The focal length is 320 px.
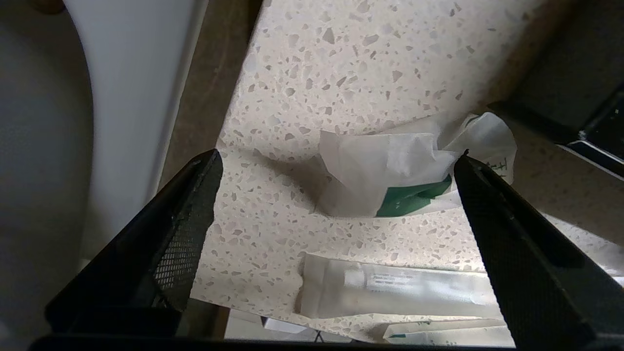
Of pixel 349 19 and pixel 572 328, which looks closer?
pixel 572 328

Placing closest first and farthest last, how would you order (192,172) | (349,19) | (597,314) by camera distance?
1. (597,314)
2. (192,172)
3. (349,19)

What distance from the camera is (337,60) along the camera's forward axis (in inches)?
4.98

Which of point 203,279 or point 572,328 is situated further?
point 203,279

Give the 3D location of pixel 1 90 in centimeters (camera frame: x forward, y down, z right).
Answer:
(73.9, -21.2, -73.1)

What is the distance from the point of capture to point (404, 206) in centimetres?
13.0

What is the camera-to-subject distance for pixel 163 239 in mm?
75

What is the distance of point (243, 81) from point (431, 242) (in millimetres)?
124

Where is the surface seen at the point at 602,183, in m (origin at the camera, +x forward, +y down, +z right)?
(0.158, 0.001, 0.147)

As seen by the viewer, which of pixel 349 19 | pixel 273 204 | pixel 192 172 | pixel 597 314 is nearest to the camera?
pixel 597 314

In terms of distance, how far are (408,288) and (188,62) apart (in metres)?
0.325

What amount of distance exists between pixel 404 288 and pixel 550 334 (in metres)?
0.101

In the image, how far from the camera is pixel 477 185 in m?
0.099

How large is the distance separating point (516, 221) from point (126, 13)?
1.283 feet

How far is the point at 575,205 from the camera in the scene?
16.2 centimetres

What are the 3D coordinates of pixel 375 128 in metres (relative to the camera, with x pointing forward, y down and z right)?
(0.139, -0.023, 0.028)

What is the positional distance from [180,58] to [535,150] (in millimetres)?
341

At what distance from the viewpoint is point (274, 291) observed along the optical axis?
0.176 metres

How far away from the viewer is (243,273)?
0.556ft

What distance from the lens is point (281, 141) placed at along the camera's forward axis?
0.139m

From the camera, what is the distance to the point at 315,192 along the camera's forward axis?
151mm

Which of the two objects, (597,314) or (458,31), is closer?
(597,314)

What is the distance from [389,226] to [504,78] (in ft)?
0.277
